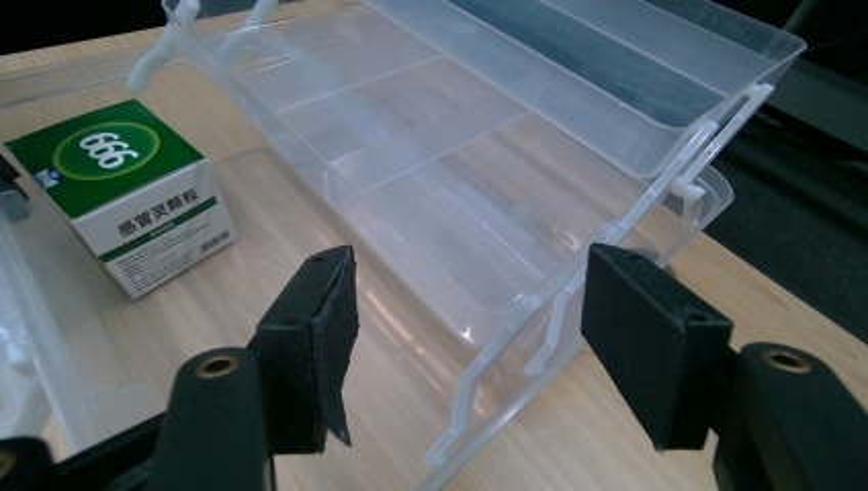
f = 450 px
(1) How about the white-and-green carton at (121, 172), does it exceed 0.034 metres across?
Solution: Yes.
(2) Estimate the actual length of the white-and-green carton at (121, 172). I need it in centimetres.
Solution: 11.5 centimetres.
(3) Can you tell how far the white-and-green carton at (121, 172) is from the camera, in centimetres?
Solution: 25.8 centimetres.
